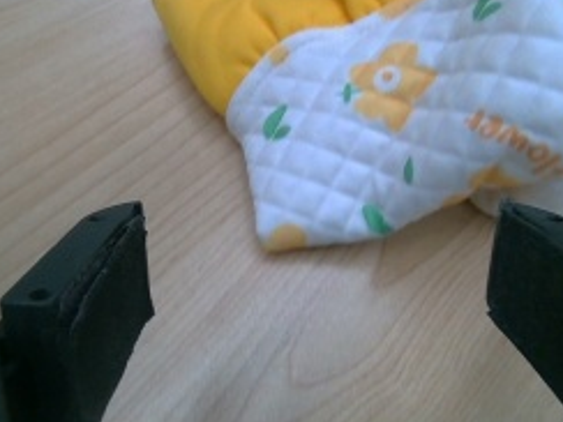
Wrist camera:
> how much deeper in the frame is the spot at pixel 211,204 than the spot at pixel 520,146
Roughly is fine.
5 cm
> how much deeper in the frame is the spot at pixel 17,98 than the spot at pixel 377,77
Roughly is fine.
4 cm
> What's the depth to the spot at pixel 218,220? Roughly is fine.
18 cm
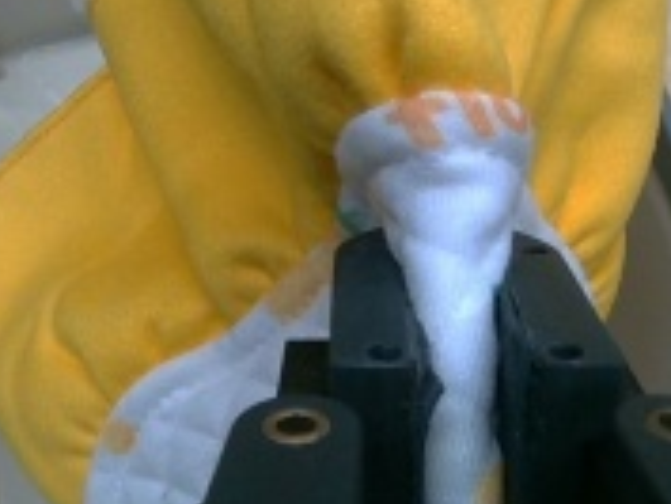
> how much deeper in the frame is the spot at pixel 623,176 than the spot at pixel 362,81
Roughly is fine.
5 cm
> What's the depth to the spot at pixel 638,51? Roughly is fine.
13 cm
